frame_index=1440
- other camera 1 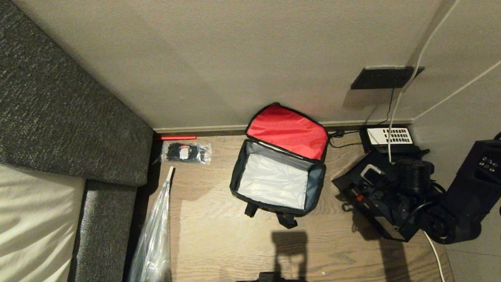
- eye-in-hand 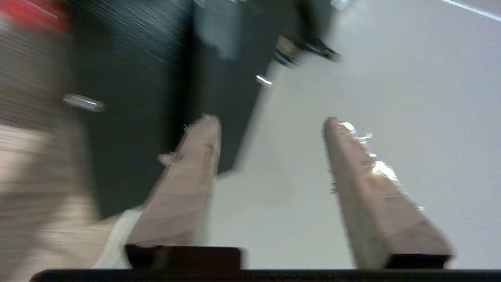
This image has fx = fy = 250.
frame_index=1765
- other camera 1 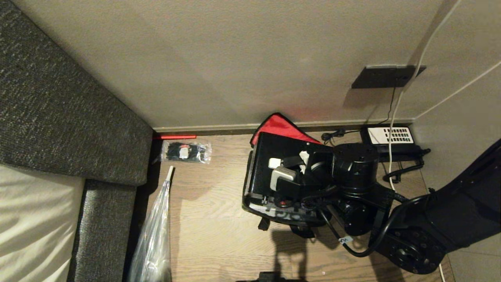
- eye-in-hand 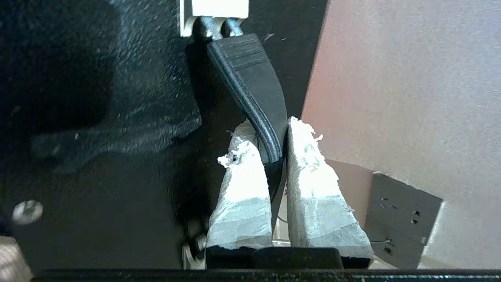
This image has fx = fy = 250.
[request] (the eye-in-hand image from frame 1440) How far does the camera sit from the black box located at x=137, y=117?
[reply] approximately 7.7 in
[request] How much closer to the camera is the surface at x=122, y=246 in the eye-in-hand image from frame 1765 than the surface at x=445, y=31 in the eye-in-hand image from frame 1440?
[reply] 8.6 in
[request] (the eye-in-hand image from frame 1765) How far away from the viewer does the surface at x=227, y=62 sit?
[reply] approximately 3.0 in
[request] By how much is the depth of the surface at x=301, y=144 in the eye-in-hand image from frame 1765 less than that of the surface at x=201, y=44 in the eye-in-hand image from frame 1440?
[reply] 3.8 in
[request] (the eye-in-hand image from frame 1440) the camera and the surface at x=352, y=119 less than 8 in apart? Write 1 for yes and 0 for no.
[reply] 0
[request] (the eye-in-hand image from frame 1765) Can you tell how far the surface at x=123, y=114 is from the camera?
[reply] approximately 3.4 in
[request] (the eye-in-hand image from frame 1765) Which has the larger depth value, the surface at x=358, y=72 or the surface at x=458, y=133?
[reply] the surface at x=358, y=72
